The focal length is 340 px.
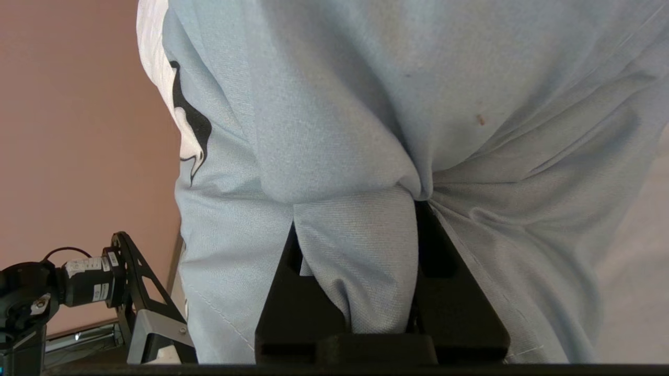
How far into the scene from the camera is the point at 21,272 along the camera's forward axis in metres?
0.54

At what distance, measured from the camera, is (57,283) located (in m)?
0.57

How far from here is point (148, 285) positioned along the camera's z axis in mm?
585

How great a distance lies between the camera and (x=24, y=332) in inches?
21.24

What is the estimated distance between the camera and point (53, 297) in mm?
557

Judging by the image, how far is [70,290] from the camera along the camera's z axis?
22.48 inches
